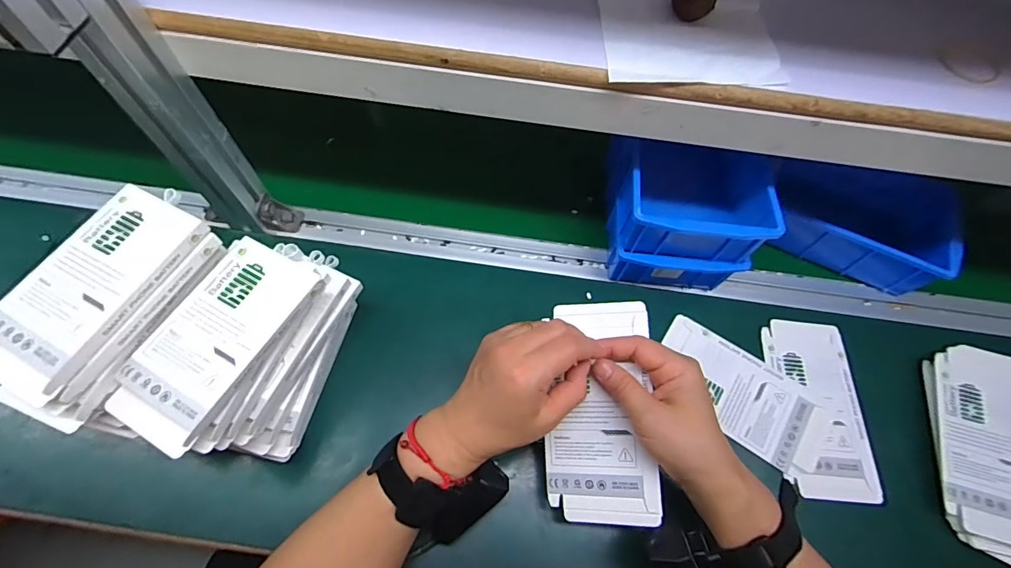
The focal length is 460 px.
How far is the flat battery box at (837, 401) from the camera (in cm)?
45.8
